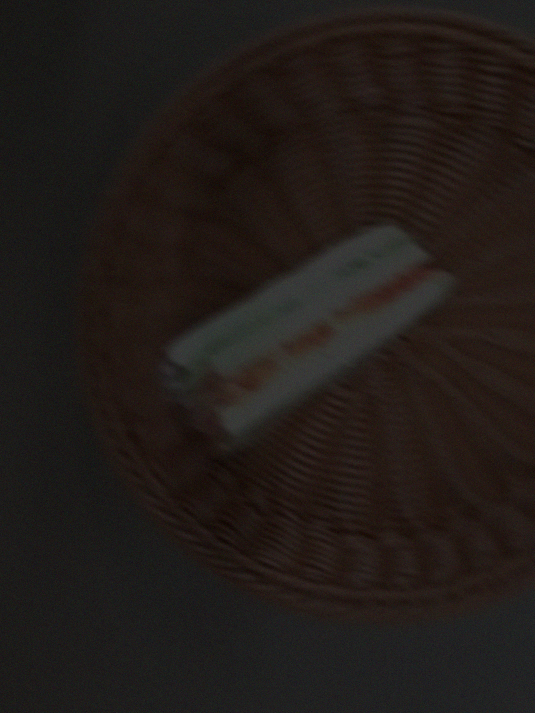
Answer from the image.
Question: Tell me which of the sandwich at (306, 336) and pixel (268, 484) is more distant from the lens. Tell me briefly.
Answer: I think pixel (268, 484).

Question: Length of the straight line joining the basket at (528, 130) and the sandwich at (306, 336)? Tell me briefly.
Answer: Around 15.4 centimetres.

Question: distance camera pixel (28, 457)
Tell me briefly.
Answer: The depth is 59.9 centimetres.

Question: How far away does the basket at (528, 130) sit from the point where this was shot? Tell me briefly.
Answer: Close to 52.7 centimetres.

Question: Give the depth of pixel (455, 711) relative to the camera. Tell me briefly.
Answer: Around 54.9 centimetres.

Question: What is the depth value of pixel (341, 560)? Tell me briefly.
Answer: Maybe 52.7 centimetres.

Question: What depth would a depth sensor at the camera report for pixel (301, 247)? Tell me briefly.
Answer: The depth is 55.9 centimetres.

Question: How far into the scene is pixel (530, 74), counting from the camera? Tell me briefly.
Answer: 50.2 centimetres.

